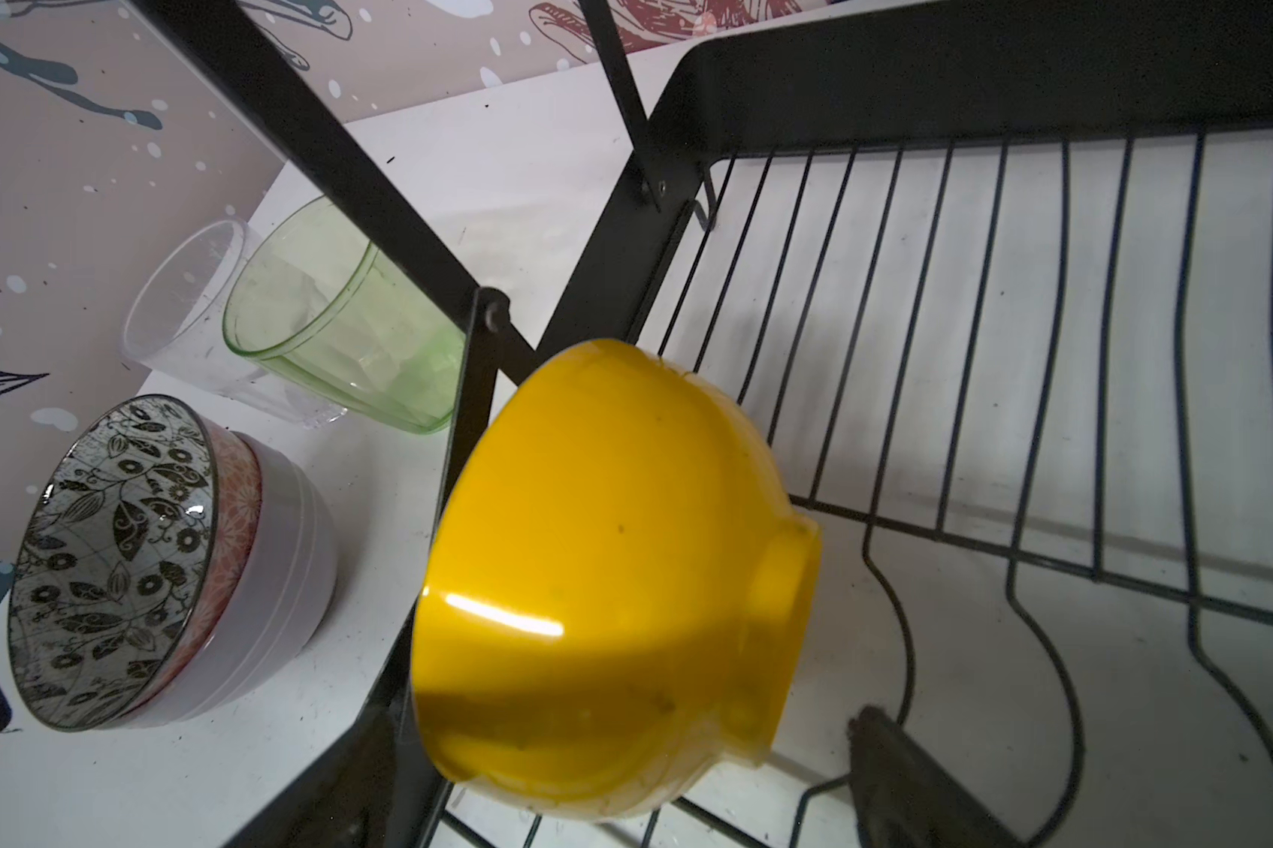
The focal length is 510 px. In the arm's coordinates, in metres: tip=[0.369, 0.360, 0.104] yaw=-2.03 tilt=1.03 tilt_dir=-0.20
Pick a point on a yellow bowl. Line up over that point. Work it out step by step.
Yellow bowl: pixel (612, 617)
Where the gripper would land: (617, 732)
Offset right in the image ~ 0.006 m
Offset up in the image ~ 0.015 m
Image right, in the arm's axes = (cos(yaw), sin(yaw)) = (cos(-2.03), sin(-2.03)) = (-0.443, -0.896)
Image up, in the arm's axes = (-sin(yaw), cos(yaw)) = (0.896, -0.443)
Move = offset right * image right + offset up * image up = 0.006 * (-0.443, -0.896) + 0.015 * (0.896, -0.443) = (0.011, -0.012) m
Target = tip + move = (0.369, 0.360) + (0.011, -0.012) = (0.380, 0.348) m
Length of the move = sqrt(0.011**2 + (-0.012)**2) = 0.016 m
Lined up before moving (within 0.02 m)? 0.016 < 0.02, so yes
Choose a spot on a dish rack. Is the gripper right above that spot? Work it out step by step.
Dish rack: pixel (978, 230)
Where the gripper would land: (617, 732)
Offset right in the image ~ 0.113 m
Offset up in the image ~ 0.146 m
Image right, in the arm's axes = (cos(yaw), sin(yaw)) = (cos(-2.03), sin(-2.03)) = (-0.443, -0.896)
Image up, in the arm's axes = (-sin(yaw), cos(yaw)) = (0.896, -0.443)
Move = offset right * image right + offset up * image up = 0.113 * (-0.443, -0.896) + 0.146 * (0.896, -0.443) = (0.081, -0.166) m
Target = tip + move = (0.369, 0.360) + (0.081, -0.166) = (0.450, 0.194) m
Length of the move = sqrt(0.081**2 + (-0.166)**2) = 0.185 m
Lined up (within 0.02 m)? 0.185 >= 0.02, so no
